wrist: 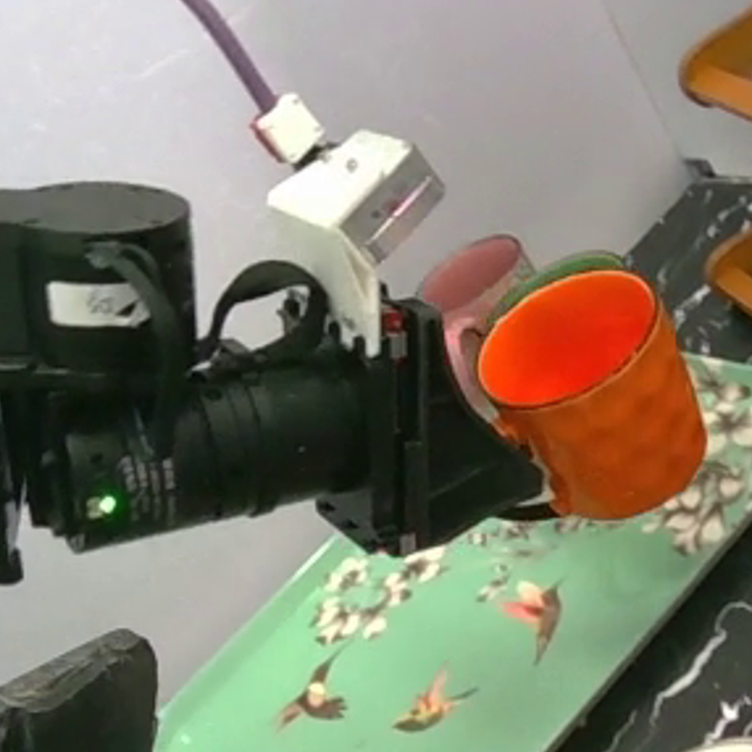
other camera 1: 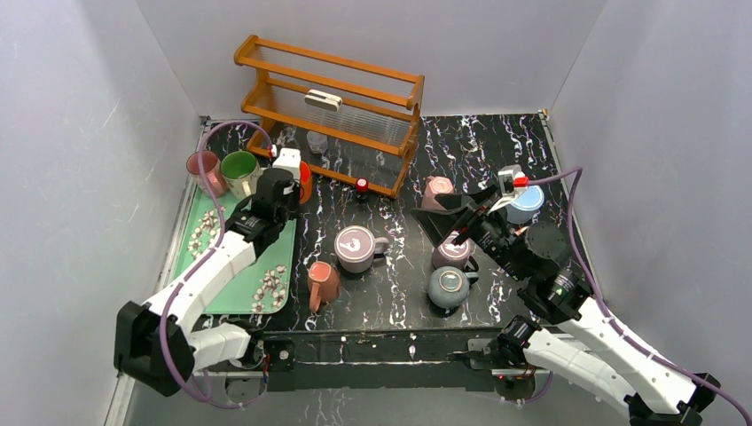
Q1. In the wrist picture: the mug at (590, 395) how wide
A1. 8.4 cm

